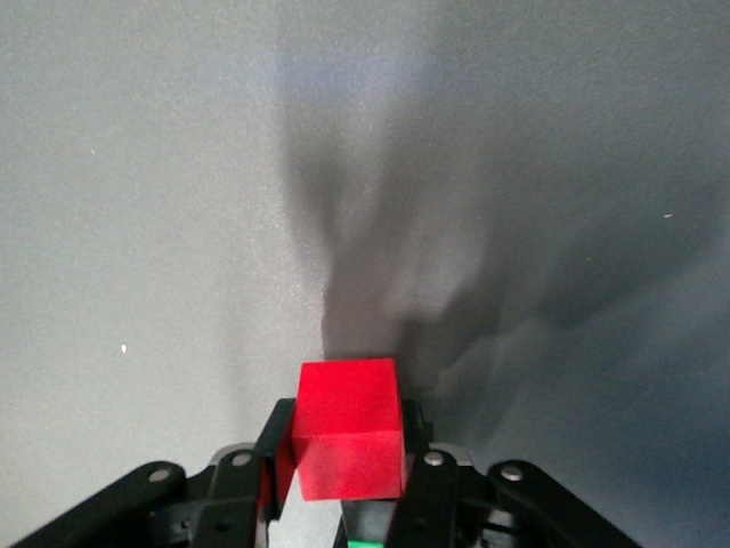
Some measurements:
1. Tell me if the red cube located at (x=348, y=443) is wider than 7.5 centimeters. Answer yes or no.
no
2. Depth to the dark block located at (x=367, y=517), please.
Along the camera's viewing axis, the dark block located at (x=367, y=517) is 16.4 centimeters out.
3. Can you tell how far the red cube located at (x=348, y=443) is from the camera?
From where the picture was taken, the red cube located at (x=348, y=443) is about 13.2 centimeters away.
